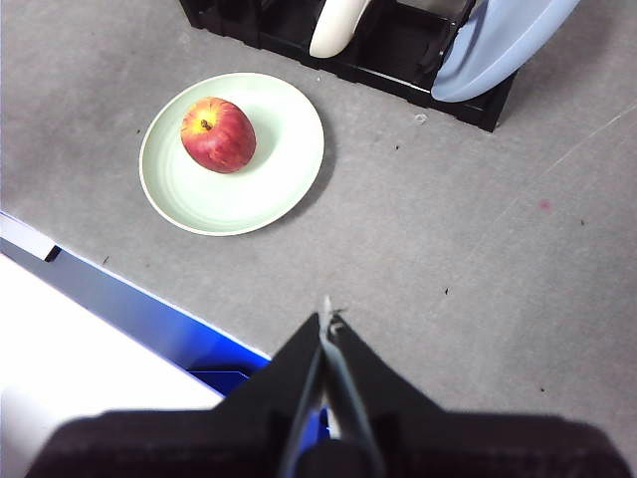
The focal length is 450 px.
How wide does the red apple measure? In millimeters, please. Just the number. 77
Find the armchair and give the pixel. Not found
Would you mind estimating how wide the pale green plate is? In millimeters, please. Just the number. 203
